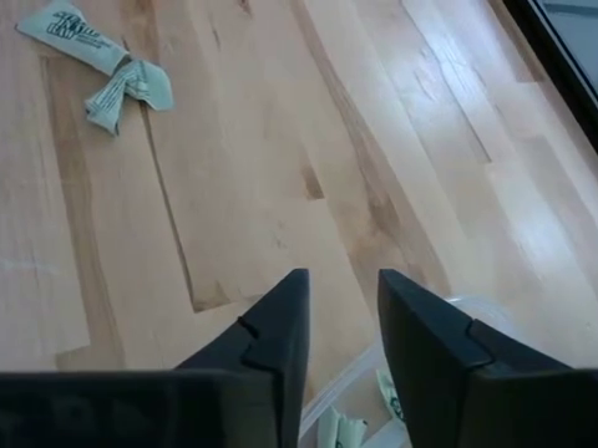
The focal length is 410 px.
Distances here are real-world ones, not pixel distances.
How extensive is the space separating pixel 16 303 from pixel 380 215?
0.609 feet

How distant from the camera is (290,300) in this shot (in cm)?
8.7

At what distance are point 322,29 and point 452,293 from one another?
206mm

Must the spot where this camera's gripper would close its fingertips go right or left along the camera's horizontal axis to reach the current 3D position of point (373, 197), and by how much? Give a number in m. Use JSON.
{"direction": "right", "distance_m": 0.031}

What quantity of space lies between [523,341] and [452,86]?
0.196 m

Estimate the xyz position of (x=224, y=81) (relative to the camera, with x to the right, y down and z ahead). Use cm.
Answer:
(-4.5, -8.7, 25.0)

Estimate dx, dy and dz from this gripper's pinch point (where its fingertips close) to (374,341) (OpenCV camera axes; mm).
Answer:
(25, 43, 103)

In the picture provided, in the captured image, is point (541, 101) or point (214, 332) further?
point (541, 101)

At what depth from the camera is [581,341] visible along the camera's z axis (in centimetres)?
25.5

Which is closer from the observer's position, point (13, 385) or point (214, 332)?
point (13, 385)

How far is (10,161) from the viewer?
0.193m

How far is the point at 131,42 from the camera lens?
0.240 meters

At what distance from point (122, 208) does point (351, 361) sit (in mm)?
136

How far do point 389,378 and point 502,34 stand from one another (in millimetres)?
337

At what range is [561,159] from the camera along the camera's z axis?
322mm

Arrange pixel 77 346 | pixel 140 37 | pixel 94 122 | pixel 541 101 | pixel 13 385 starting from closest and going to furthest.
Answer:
pixel 13 385 → pixel 77 346 → pixel 94 122 → pixel 140 37 → pixel 541 101

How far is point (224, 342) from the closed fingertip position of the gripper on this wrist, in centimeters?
4.9

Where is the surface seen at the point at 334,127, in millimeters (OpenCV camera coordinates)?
(23, -62, 262)

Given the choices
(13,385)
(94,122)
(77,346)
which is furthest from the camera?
(94,122)

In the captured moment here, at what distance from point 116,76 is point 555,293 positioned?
29.6 cm

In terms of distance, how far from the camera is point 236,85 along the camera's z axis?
0.251 metres

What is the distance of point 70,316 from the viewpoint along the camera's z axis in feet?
0.576

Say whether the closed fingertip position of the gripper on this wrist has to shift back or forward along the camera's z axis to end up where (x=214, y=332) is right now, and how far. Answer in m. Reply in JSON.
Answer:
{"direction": "forward", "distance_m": 0.082}

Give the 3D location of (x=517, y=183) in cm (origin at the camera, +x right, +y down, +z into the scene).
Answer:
(16.3, -3.0, 29.6)

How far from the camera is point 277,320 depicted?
76 mm

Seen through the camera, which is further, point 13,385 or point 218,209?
point 218,209

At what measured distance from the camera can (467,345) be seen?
6.8 centimetres
